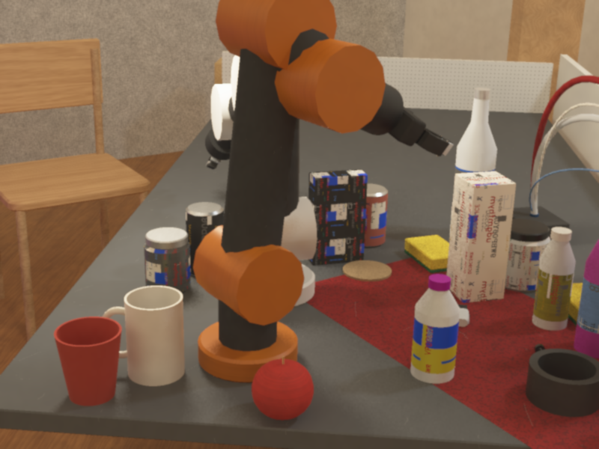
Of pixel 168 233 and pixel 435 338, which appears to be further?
pixel 168 233

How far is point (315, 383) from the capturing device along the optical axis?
120.7 centimetres

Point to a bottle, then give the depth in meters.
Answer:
(435,332), 1.187 meters

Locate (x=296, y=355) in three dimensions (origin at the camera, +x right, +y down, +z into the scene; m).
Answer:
(-0.005, 0.187, 1.247)

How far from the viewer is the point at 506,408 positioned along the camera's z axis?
1.157 metres

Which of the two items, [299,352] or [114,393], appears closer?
[114,393]

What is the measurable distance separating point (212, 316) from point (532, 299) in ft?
1.777

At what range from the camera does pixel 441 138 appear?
4.196 ft

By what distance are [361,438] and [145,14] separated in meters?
3.726

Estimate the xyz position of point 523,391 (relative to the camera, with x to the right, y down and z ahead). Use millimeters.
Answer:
(307, 228, 1199)

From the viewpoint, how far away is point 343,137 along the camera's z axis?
8.217ft

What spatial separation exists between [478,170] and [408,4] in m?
3.842

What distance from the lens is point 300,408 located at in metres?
1.095

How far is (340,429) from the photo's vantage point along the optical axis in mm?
1101

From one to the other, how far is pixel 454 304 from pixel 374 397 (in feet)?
0.549

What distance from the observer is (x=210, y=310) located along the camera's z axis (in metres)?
1.418

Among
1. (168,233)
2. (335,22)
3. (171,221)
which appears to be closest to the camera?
(335,22)

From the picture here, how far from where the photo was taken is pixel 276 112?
1.121 meters
